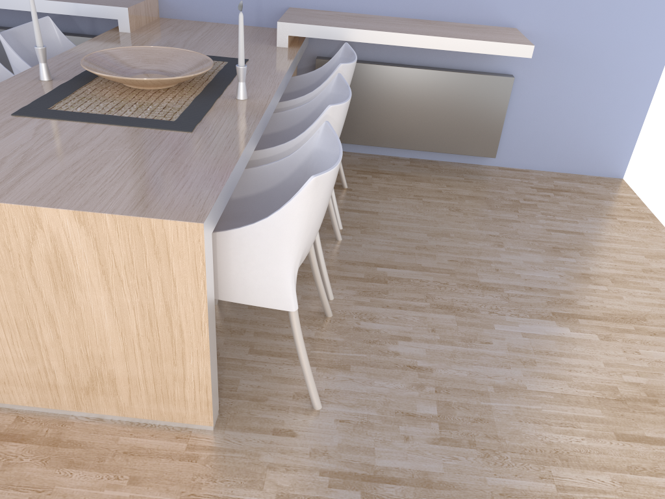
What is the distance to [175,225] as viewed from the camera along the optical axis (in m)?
1.37

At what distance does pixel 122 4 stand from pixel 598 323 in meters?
2.75

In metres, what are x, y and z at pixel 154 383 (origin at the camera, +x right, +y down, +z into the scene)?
(-0.51, 0.38, 1.65)

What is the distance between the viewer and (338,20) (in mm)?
3062

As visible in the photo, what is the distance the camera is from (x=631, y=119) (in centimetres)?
349

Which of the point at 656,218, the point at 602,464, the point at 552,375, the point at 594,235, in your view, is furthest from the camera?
the point at 656,218

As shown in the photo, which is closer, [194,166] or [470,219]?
[194,166]

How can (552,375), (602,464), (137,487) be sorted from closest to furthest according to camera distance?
(137,487) < (602,464) < (552,375)

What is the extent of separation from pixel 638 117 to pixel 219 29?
253 centimetres

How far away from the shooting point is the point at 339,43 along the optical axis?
3.38 meters

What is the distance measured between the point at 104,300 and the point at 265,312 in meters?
0.82

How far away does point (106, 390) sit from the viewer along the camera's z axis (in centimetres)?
168

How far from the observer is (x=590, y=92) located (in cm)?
342

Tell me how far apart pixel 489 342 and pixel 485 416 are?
39 cm

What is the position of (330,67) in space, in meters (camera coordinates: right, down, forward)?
(-0.01, -0.92, 2.91)

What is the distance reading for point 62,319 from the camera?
1.55m

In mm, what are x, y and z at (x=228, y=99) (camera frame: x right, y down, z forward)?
(-393, -565, 2173)

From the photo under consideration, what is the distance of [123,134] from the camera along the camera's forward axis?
1.80 meters

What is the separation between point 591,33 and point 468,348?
2158mm

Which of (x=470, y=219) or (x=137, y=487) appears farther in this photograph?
(x=470, y=219)

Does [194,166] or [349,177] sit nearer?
[194,166]

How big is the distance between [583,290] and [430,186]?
3.68ft

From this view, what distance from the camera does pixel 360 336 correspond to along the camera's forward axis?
85.3 inches
